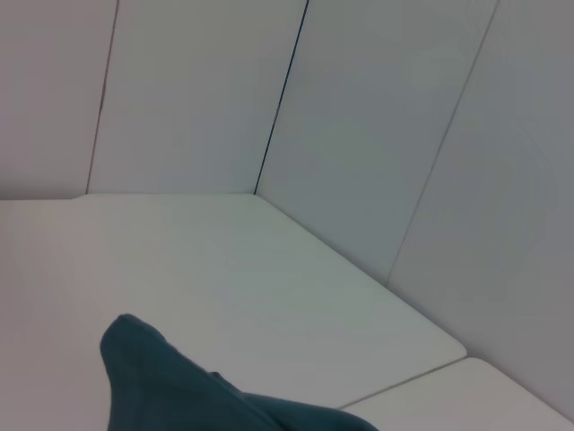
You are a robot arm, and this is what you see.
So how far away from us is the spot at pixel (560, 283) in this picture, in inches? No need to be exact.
Roughly 31 inches.
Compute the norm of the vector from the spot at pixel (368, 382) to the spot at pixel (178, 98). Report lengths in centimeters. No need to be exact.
60 centimeters
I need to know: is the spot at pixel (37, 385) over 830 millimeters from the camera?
No
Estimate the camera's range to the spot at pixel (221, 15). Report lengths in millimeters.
Somewhere near 982 millimeters.
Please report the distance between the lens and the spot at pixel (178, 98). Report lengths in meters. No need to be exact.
Estimated at 1.00 meters.
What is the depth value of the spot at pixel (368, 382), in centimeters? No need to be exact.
Approximately 71 centimeters.
